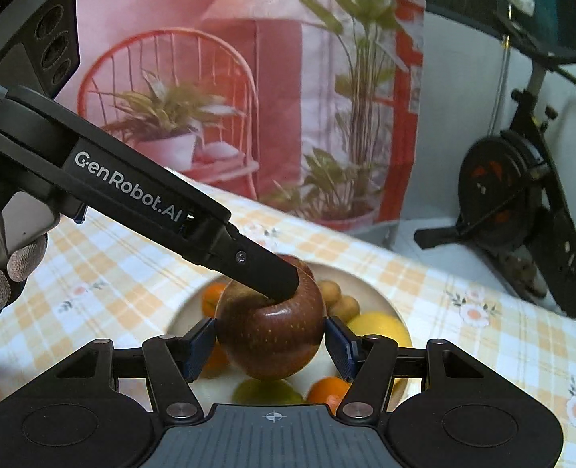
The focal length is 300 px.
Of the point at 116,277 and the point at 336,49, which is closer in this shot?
the point at 116,277

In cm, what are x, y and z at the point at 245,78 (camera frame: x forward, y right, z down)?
(60.5, -9.0, -35.1)

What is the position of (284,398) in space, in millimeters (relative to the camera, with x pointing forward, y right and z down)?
(159, -1, 97)

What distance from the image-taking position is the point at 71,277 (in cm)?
30.7

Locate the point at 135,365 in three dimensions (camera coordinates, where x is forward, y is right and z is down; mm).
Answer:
(78, -47, 41)

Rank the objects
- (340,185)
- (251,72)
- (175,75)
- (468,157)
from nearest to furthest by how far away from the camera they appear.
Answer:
(175,75) → (251,72) → (340,185) → (468,157)

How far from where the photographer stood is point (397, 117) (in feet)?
2.575

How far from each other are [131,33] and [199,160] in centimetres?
34.4

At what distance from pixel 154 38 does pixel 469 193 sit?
127.9cm

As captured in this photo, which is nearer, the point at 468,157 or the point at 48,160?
the point at 48,160

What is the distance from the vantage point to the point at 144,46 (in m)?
0.481

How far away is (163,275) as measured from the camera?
31.8cm

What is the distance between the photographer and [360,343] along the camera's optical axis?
9.9 centimetres

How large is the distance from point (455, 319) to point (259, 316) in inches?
9.42

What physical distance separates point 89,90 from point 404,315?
27.24 inches

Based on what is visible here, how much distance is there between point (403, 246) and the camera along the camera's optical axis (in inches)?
47.96

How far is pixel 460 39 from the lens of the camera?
945mm

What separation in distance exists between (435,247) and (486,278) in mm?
272

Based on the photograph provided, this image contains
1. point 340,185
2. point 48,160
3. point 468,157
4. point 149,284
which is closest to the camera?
point 48,160

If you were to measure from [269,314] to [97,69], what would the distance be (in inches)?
25.28

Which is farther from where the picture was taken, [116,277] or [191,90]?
[191,90]

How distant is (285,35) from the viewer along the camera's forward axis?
57.6cm

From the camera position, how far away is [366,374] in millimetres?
71
